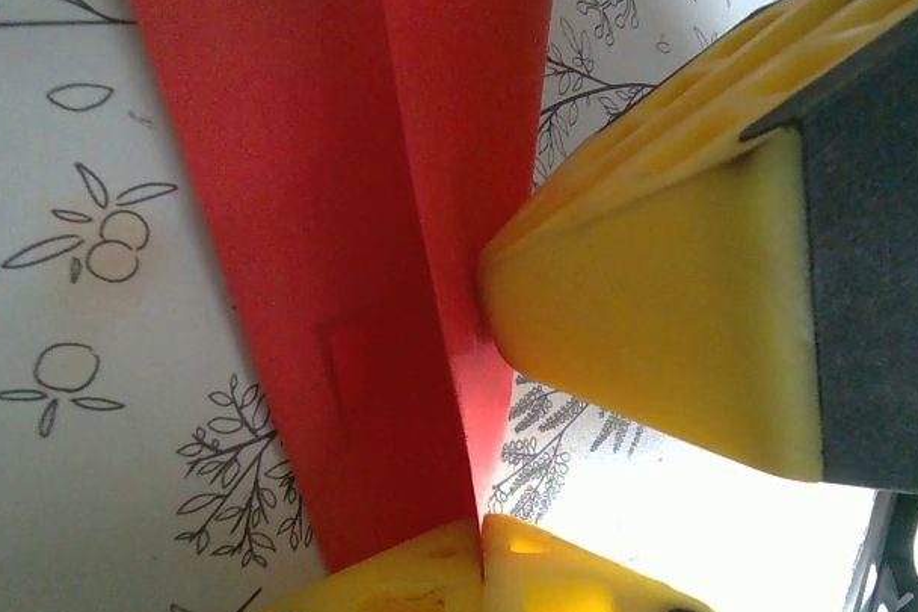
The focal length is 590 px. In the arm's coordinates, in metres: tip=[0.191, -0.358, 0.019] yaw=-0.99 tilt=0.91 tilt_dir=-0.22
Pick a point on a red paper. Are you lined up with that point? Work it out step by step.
Red paper: pixel (355, 112)
Spot straight below the gripper: (459, 542)
Error right in the image ≈ -0.026 m
Error up in the image ≈ 0.062 m
Image right, in the arm's axes = (cos(yaw), sin(yaw)) = (cos(-0.99), sin(-0.99)) = (0.549, -0.836)
Image up, in the arm's axes = (-sin(yaw), cos(yaw)) = (0.836, 0.549)
Move = error right × image right + error up × image up = -0.026 × (0.549, -0.836) + 0.062 × (0.836, 0.549) = (0.038, 0.056) m
New position = tip + move = (0.191, -0.358) + (0.038, 0.056) = (0.229, -0.302) m
Length of the move = √(0.038² + 0.056²) = 0.068 m
Lined up (within 0.02 m)? 0.068 ≥ 0.02, so no
